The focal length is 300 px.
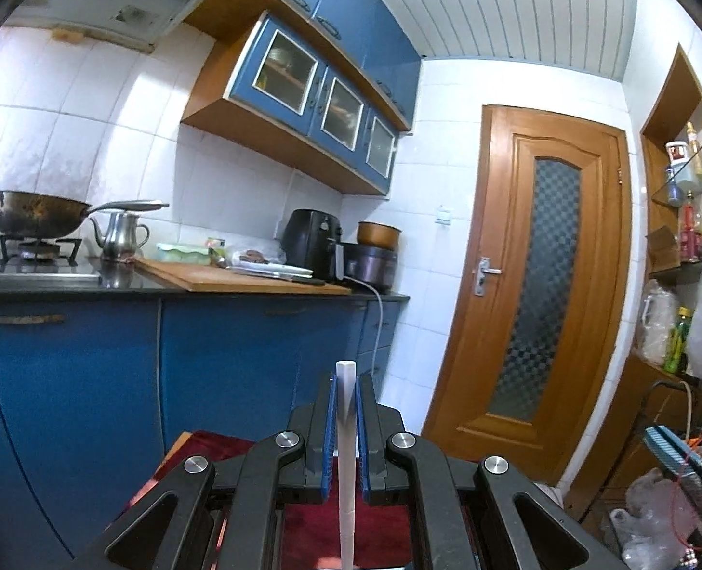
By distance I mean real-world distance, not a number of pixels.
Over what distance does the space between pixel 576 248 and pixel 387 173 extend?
3.485ft

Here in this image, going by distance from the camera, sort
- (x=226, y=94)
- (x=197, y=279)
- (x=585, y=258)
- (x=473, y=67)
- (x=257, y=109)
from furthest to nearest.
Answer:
1. (x=473, y=67)
2. (x=585, y=258)
3. (x=257, y=109)
4. (x=226, y=94)
5. (x=197, y=279)

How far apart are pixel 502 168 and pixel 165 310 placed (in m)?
1.461

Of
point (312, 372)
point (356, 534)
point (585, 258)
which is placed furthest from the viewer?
point (585, 258)

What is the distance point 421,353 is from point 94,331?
142.4 centimetres

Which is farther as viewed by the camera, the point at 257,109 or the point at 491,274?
the point at 491,274

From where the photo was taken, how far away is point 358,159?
1300 mm

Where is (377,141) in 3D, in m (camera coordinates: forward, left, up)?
(1.413, -0.137, 0.744)

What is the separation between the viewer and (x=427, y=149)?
1.519 meters

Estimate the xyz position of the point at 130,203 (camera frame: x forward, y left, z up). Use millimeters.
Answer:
(536, 512, 200)

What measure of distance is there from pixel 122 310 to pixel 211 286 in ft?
0.621

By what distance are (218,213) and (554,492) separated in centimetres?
209.3

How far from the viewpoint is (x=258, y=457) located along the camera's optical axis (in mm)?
65

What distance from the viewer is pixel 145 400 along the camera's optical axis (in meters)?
0.476

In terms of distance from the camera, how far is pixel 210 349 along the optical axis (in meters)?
0.615

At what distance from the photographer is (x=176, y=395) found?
0.544m

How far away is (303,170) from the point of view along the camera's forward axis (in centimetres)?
139.7

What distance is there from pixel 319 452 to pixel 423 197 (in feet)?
5.244

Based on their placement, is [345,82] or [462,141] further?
[462,141]

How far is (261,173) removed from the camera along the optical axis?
123.3cm

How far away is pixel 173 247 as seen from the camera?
2.748 feet

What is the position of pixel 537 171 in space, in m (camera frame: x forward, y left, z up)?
(1.167, -0.906, 0.570)

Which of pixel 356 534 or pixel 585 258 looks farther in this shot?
pixel 585 258
